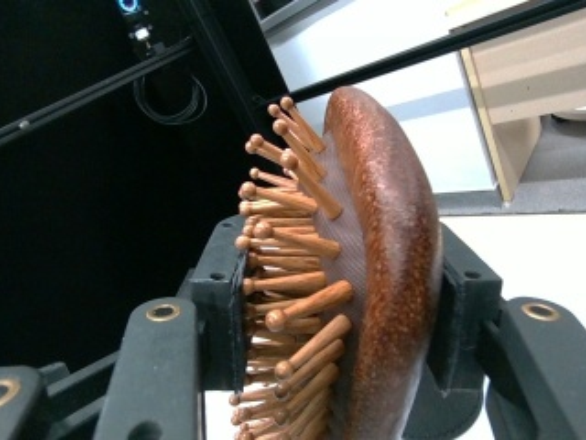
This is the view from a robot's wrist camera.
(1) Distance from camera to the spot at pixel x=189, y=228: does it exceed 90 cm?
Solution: yes
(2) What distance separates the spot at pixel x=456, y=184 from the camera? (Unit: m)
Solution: Somewhere near 1.541 m.
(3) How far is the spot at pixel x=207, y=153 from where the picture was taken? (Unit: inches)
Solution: About 62.5 in.
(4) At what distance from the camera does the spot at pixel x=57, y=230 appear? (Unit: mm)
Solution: Close to 1229 mm.
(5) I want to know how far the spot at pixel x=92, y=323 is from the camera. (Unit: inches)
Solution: Its depth is about 51.3 in.
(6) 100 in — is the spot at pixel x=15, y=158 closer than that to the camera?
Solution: yes
